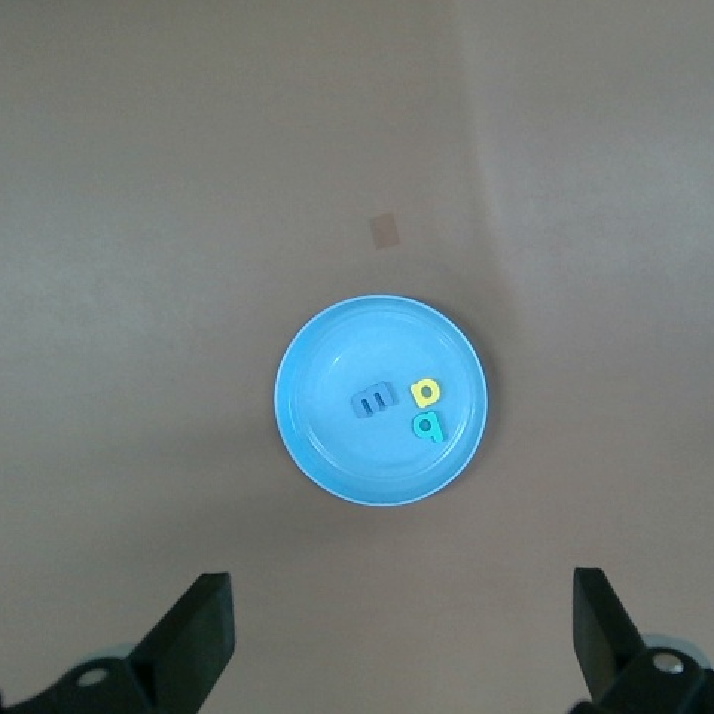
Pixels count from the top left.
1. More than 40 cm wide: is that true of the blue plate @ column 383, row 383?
no
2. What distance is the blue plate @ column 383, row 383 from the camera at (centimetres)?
54.9 cm
